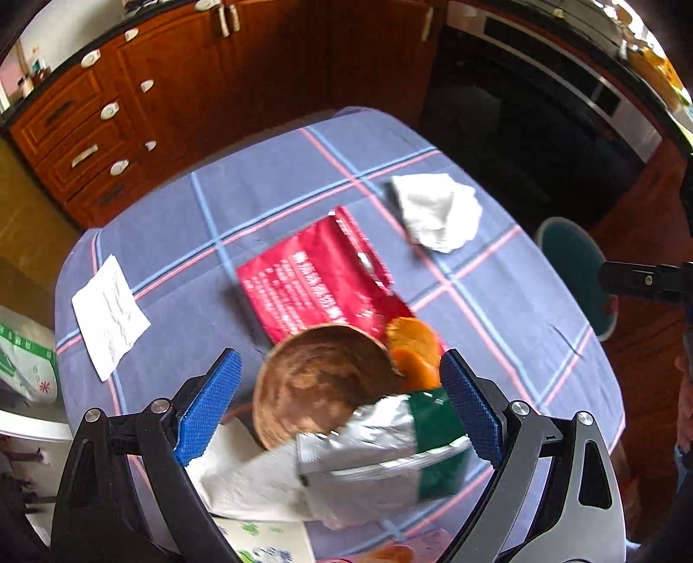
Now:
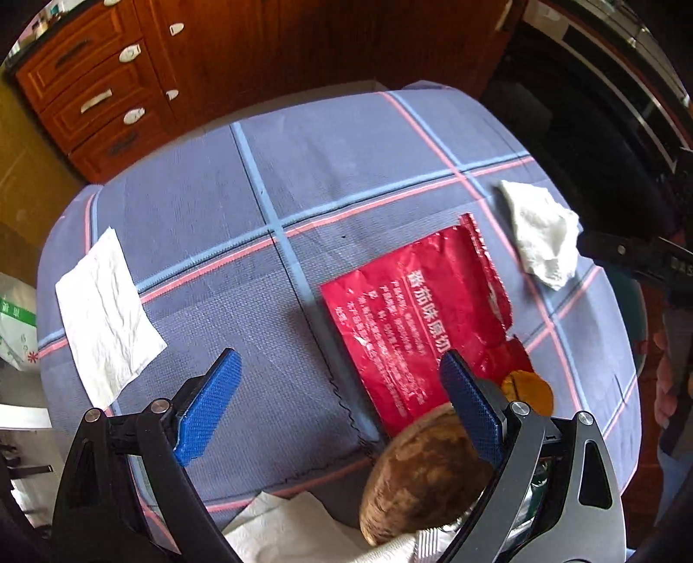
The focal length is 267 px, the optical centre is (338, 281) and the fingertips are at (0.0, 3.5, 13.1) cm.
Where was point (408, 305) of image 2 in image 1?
[295, 275]
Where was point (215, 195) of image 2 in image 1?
[179, 225]
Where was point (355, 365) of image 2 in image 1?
[261, 318]
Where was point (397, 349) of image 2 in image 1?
[290, 306]
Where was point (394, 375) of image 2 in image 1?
[288, 323]
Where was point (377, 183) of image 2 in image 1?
[287, 199]
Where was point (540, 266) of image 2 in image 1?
[428, 236]
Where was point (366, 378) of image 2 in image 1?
[268, 326]
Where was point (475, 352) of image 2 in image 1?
[357, 305]
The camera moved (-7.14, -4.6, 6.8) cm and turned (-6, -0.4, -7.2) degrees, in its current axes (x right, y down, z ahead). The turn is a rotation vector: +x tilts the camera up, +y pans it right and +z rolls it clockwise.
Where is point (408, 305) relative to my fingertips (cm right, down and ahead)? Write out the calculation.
Same point in image 1: (295, 275)
Lens distortion: small
Corrected for the turn = (295, 275) rotated by (6, 0.4, 7.2) degrees = (299, 242)
Parallax in x = 299 - 408 = -109 px
Pixels from centre = 299 - 338 = -39 px
Depth = (focal length * move right - pixels from centre * move ahead) / parallax = (267 * (-7.14) - (-39) * 6.8) / (-109) = (-1906.38 - (-265.2)) / (-109) = -1641.18 / (-109) = 15.1 cm
Right of the camera = (x - centre x) * depth / focal length = (408 - 338) * 15.1 / 267 = 4.0 cm
Down from the camera = (y - centre y) * depth / focal length = (305 - 281) * 15.1 / 267 = 1.4 cm
From the fingertips = (right, down, depth) - fingertips = (4.0, 1.4, 15.1) - (0.0, 3.5, 13.1) = (4.0, -2.1, 2.0) cm
If I closed now, would that point be between the fingertips? no
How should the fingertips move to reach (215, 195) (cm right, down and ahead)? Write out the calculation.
Same point in image 1: (179, 225)
Lens distortion: too large to triangulate
Depth: about 18.3 cm
Right of the camera: about -9.5 cm
Down from the camera: about -6.6 cm
From the fingertips = (right, down, depth) - fingertips = (-9.5, -6.6, 18.3) - (0.0, 3.5, 13.1) = (-9.5, -10.1, 5.2) cm
If I closed now, would that point be between the fingertips? no
